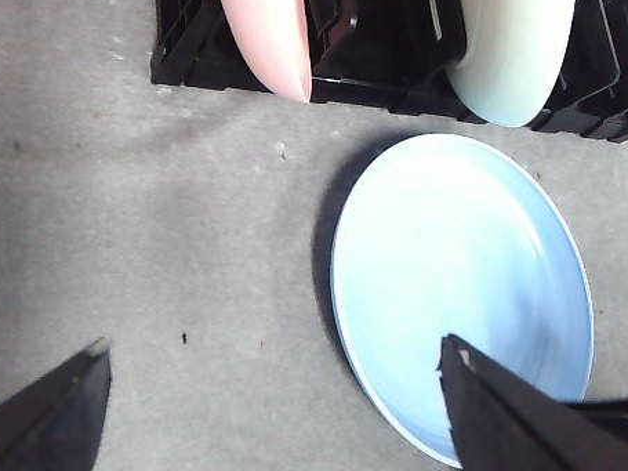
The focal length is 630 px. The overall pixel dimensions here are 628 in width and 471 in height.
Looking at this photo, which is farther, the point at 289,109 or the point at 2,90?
the point at 289,109

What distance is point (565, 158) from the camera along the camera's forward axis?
49.5 centimetres

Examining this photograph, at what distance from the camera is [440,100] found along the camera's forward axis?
40.6cm

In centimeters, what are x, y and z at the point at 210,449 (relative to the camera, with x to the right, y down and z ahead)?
(-5.0, 10.4, 30.8)

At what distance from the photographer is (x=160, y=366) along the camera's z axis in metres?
0.304

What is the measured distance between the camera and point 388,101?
0.404 metres

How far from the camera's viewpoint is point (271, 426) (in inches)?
12.85

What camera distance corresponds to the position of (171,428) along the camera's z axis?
0.301 metres

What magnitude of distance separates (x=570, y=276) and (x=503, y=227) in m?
0.053

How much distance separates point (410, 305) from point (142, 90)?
202mm

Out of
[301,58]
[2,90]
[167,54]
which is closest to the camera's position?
[301,58]

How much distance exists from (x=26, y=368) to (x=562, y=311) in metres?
0.328

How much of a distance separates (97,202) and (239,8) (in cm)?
12.0

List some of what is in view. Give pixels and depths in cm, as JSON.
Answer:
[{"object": "rack", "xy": [378, 14], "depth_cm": 41.1}, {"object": "blue plate", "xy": [458, 287], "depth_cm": 41.0}]

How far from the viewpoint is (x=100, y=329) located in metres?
0.293

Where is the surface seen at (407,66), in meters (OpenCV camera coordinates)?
(0.060, -0.107, 0.398)

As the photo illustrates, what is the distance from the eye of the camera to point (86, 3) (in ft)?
1.068

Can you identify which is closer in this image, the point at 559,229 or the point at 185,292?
the point at 185,292
